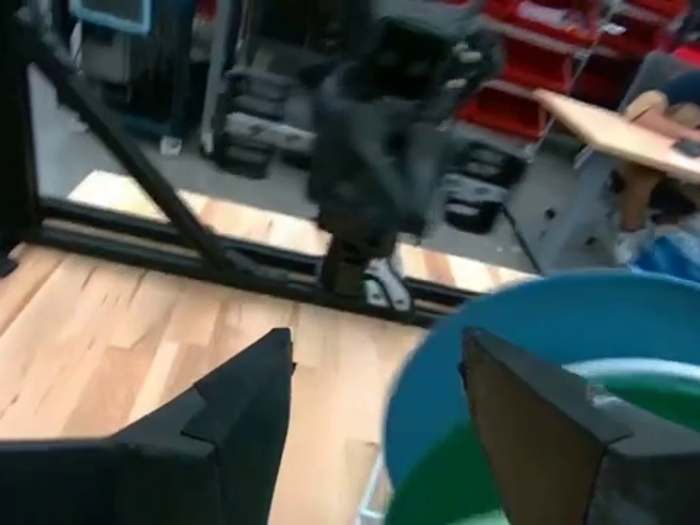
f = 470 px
Please report the distance between the lens and the point at 43,250.
A. 805 millimeters B. 495 millimeters
B
Please report the distance between the lens and the point at 678,251.
A. 295 millimeters B. 449 millimeters
B
Please report the distance between the lens and the point at 203,78.
A. 2479 millimeters B. 572 millimeters C. 1190 millimeters D. 5161 millimeters
A
Please report the distance between the lens and the point at 306,382.
A. 208 millimeters B. 95 millimeters C. 997 millimeters D. 455 millimeters
D
Please report the distance between the lens and the point at 541,220.
A. 2858 millimeters B. 5524 millimeters C. 1479 millimeters D. 765 millimeters
A
